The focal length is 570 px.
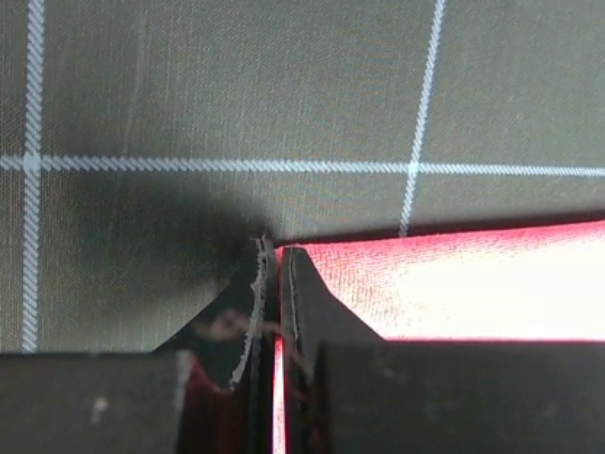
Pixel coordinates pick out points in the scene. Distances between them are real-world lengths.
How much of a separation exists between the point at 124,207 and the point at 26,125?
28 mm

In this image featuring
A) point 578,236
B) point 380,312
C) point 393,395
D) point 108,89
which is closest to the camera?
point 393,395

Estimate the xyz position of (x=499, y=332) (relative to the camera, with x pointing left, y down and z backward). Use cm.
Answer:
(-6.9, 3.7, -20.4)

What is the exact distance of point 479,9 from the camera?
0.164m

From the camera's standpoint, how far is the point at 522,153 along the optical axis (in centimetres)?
19.1

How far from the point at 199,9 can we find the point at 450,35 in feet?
0.246

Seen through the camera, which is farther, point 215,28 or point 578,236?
point 578,236

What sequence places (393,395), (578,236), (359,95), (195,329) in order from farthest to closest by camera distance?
1. (578,236)
2. (359,95)
3. (195,329)
4. (393,395)

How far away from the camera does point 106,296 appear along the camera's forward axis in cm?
13.8

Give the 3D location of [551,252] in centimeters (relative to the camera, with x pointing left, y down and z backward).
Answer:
(-8.9, 0.9, -20.7)

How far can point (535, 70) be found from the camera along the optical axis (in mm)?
182

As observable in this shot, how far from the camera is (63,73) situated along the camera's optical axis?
0.118 metres

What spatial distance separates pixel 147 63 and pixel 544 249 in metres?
0.152

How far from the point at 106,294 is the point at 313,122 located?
6.8 centimetres

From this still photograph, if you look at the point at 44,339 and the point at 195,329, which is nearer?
the point at 195,329

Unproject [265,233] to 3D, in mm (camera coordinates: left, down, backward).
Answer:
(10, 2, -153)

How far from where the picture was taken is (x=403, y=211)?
0.174 metres

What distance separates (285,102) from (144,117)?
0.118ft

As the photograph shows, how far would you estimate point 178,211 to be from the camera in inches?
5.51

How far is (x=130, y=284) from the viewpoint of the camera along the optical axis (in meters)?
0.140

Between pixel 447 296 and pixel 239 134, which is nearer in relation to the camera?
pixel 239 134

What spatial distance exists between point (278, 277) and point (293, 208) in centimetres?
3.8

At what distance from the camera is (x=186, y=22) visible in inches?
4.98
